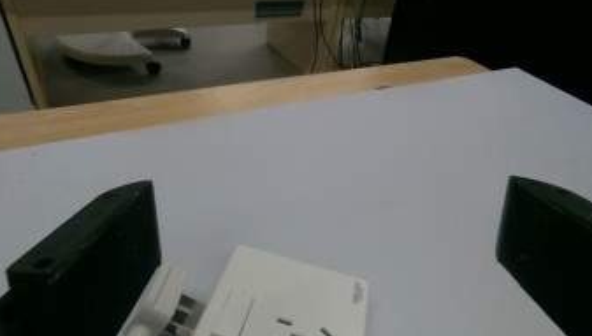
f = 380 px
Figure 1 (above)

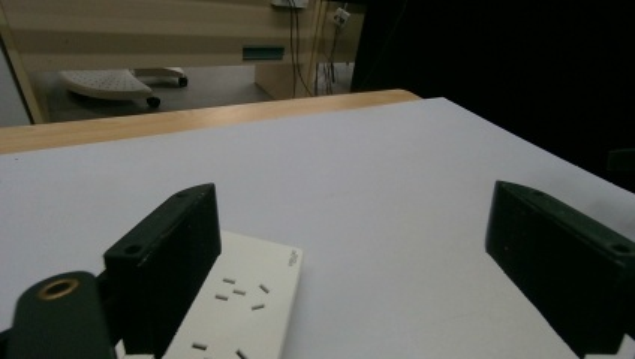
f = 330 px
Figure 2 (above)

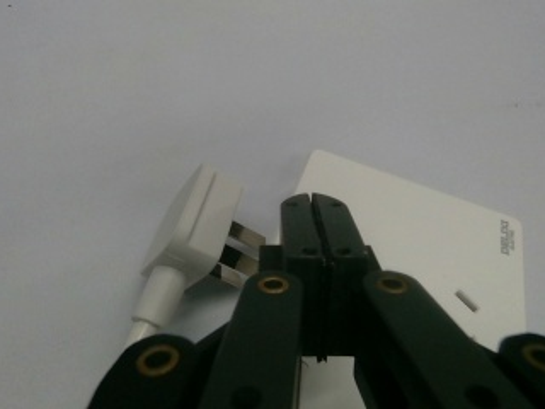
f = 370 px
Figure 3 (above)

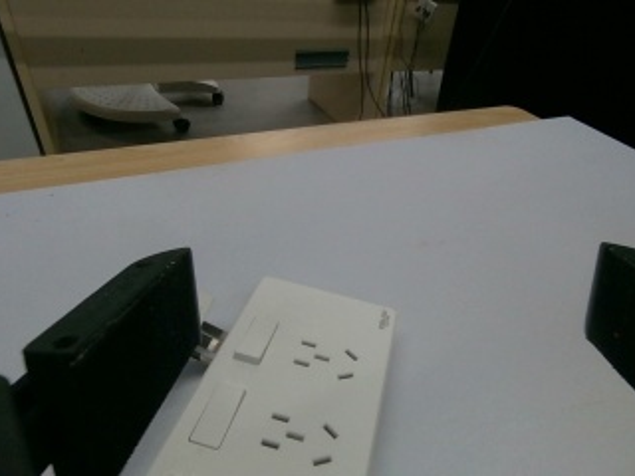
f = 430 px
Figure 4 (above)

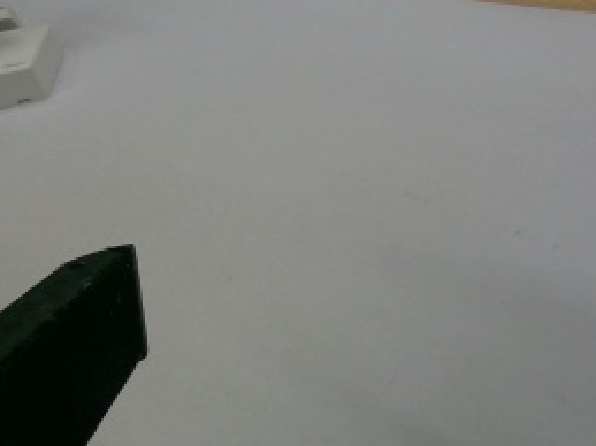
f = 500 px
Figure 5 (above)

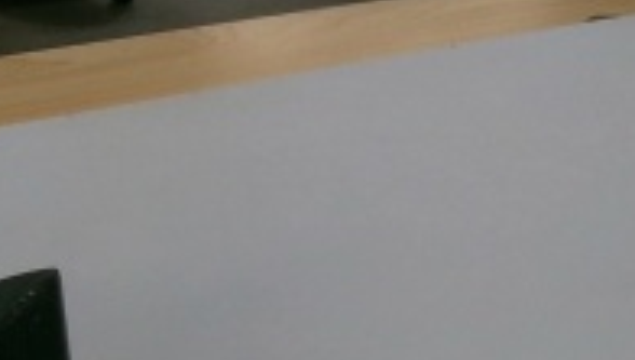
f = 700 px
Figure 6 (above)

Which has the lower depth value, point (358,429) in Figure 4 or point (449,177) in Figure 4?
Point (358,429) in Figure 4.
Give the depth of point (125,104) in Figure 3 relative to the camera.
Around 18.0 centimetres.
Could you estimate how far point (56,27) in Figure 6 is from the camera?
Around 162.1 centimetres.
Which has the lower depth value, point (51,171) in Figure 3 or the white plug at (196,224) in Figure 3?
The white plug at (196,224) in Figure 3.
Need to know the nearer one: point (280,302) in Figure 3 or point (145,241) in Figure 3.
Point (280,302) in Figure 3.
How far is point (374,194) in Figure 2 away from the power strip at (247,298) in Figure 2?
Around 19.6 centimetres.
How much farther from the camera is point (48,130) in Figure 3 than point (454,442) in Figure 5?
2.8 centimetres.
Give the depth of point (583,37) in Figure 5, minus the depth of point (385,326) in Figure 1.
7.4 centimetres.
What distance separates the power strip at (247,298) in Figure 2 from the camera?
Around 20.1 centimetres.
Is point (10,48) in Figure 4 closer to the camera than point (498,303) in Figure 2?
No.
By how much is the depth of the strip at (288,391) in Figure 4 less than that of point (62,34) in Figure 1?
99.3 centimetres.
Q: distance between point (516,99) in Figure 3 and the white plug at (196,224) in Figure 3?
Around 20.9 centimetres.
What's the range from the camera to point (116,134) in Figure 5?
Around 30.3 centimetres.
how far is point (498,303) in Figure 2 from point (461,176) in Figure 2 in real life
Around 19.9 centimetres.
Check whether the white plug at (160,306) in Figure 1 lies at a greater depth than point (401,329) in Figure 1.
No.
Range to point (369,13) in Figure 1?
Around 178.8 centimetres.
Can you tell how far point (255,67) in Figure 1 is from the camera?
Around 194.2 centimetres.
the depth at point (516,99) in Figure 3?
Around 21.7 centimetres.
